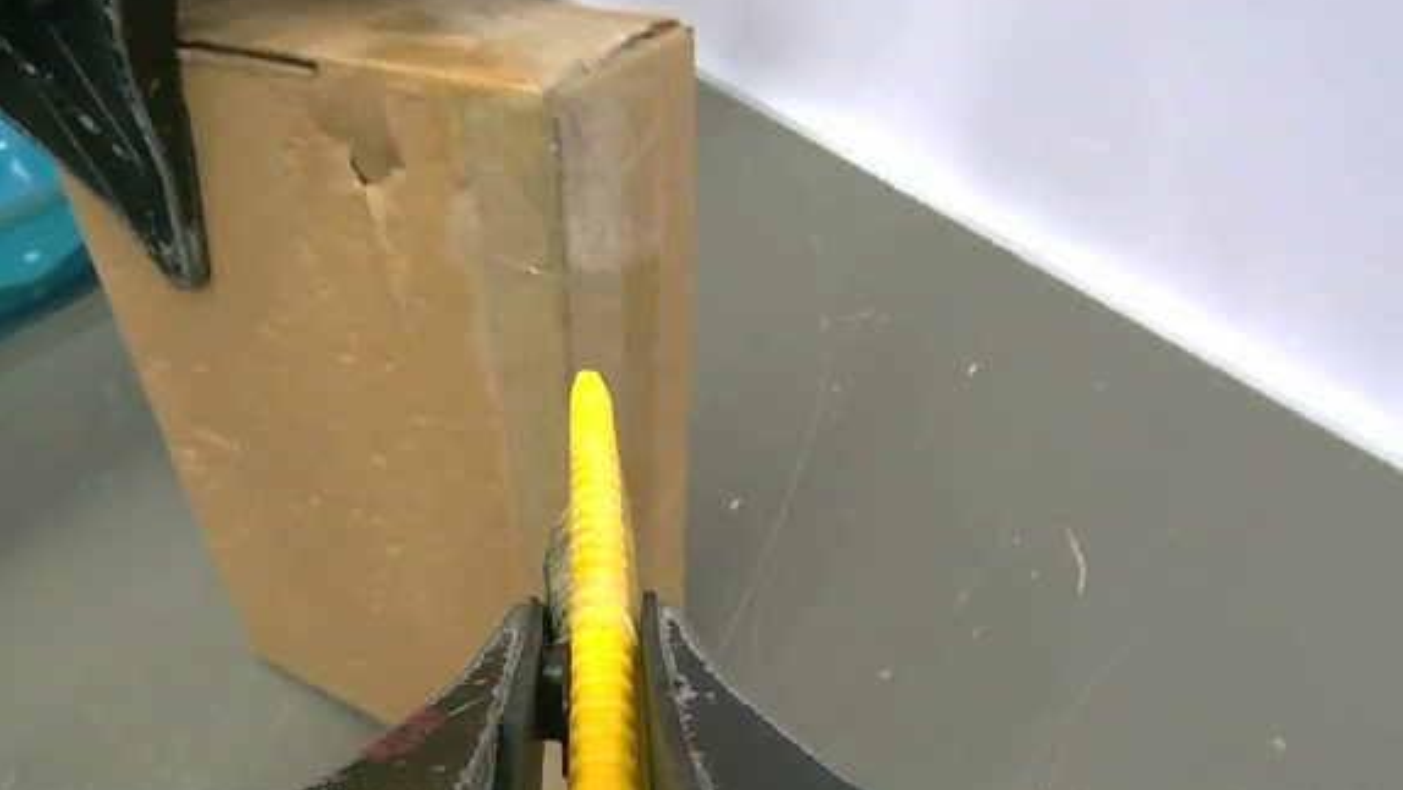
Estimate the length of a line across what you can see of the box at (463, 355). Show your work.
True size: about 18.4 cm
Edges: (128, 345), (687, 362)
Size in pixels = sqrt((687 - 128)^2 + (362 - 345)^2) = 559 px
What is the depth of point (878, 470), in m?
0.523
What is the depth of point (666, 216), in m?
0.249
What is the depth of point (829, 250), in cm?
63.2
